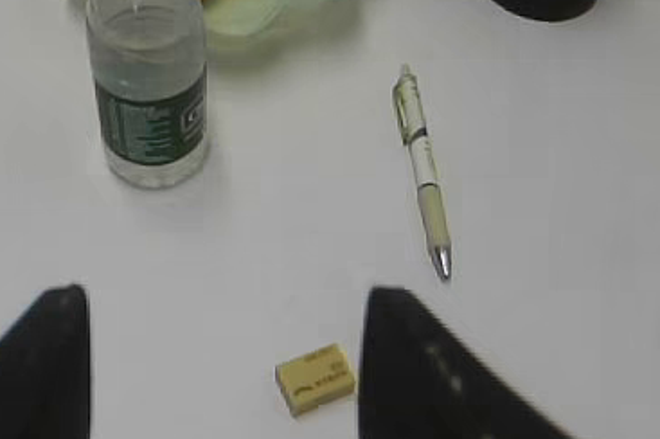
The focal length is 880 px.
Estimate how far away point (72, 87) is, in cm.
54.0
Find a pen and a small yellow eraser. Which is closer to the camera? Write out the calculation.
Pen: at (409, 108), depth ≈ 51.9 cm
Small yellow eraser: at (317, 378), depth ≈ 40.6 cm
Compare the depths: 40.6 < 51.9
Answer: small yellow eraser
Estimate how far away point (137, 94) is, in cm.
43.1
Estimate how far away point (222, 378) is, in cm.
41.7
